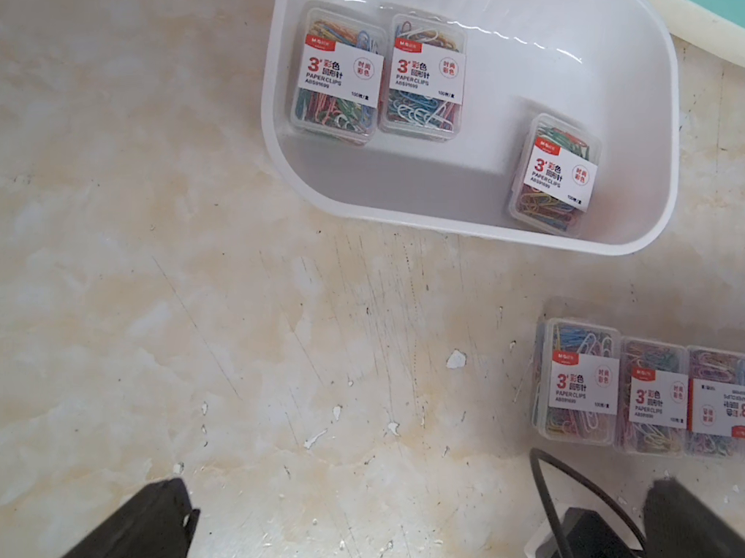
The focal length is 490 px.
In this wrist-cam shot, is the white low-walled plastic storage box at pixel (569, 50) on the left or the right side of the fingers? Answer in a sentence. -> Horizontally, the white low-walled plastic storage box at pixel (569, 50) is offset from the gripper to the right.
which way in the cam pic up or down so the jaws face the white low-walled plastic storage box at pixel (569, 50)
Answer in a sentence. -> From the wrist cam's viewpoint, getting the tool on the white low-walled plastic storage box at pixel (569, 50) means going up.
how far forward along the gripper's axis is the white low-walled plastic storage box at pixel (569, 50) relative to the finger tips
In centimeters, please. Answer in a sentence. -> The approach depth from the fingertips to the white low-walled plastic storage box at pixel (569, 50) is about 30.9 cm.
